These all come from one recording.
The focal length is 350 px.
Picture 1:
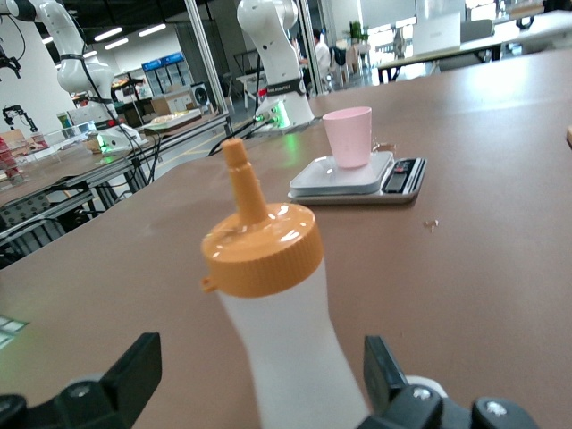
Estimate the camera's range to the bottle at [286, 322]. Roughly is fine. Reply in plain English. About 16 cm.
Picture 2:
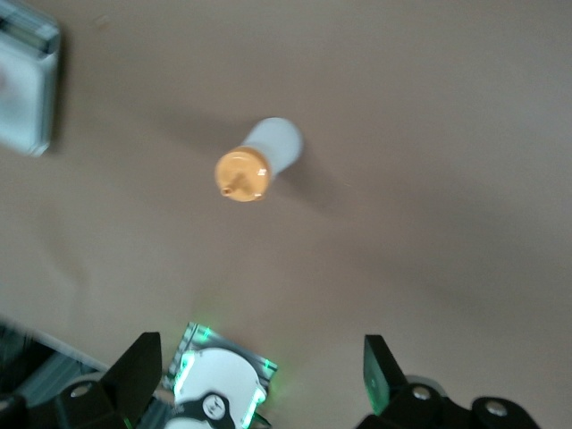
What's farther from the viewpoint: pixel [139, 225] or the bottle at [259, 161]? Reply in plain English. I think pixel [139, 225].
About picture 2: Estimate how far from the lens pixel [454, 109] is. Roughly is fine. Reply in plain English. It's about 42 cm away.
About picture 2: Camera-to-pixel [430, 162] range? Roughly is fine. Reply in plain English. Roughly 46 cm.
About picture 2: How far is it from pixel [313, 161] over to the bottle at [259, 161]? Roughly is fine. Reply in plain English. 16 cm or so.
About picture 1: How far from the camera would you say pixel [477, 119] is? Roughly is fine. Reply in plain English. Estimated at 76 cm.
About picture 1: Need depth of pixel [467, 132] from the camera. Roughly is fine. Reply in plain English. 70 cm or so.
